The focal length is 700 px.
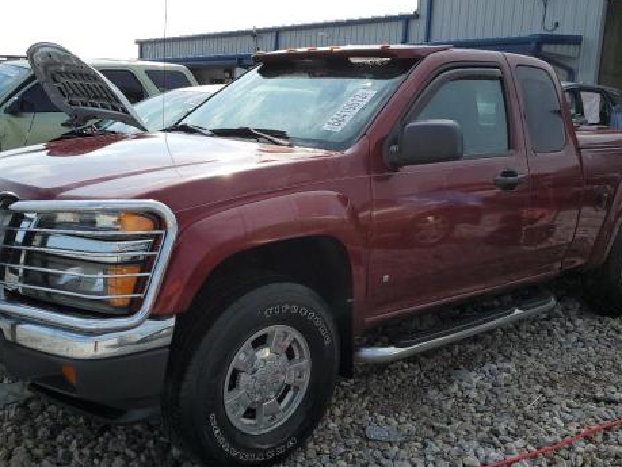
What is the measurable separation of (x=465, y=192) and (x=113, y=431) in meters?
2.15

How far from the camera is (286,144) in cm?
349

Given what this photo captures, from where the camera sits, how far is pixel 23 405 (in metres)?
3.48

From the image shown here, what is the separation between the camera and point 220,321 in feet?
8.95

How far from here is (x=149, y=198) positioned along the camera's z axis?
2555 mm

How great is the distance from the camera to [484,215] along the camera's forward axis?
384 cm

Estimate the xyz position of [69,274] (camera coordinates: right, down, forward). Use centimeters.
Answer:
(-87, 15, 251)

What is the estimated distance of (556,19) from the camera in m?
17.7

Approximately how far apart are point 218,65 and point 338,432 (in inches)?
951

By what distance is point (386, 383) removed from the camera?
13.1ft

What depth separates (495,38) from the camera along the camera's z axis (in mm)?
17573

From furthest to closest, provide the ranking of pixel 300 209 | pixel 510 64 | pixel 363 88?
pixel 510 64, pixel 363 88, pixel 300 209

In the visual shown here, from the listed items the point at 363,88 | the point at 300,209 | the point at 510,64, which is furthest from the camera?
the point at 510,64

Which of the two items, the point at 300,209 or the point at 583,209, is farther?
the point at 583,209

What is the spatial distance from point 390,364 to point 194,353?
73.3 inches

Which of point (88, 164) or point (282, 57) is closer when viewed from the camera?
point (88, 164)

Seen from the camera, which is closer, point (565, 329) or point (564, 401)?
point (564, 401)

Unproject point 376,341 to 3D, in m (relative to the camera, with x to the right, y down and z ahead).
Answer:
(0.42, 0.70, 4.50)

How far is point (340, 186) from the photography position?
3.15 metres

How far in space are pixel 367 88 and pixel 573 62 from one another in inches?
618

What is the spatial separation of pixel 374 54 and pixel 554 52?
1544 cm

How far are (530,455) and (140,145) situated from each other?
2386 mm

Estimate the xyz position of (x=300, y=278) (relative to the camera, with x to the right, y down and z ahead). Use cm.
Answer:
(-5, 21, 324)
